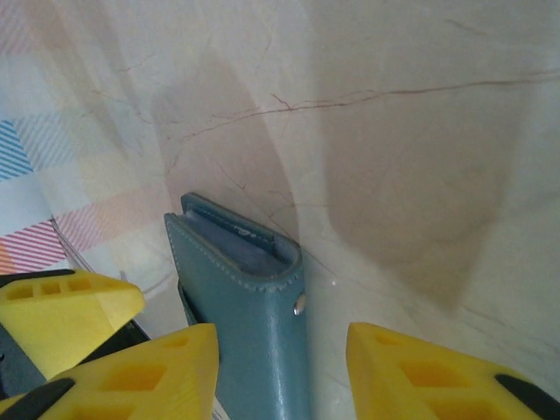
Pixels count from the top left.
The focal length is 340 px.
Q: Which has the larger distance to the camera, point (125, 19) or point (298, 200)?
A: Point (125, 19).
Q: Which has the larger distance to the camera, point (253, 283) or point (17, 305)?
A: Point (17, 305).
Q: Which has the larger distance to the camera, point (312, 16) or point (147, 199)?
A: Point (147, 199).
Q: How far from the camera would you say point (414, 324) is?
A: 3.5 inches.
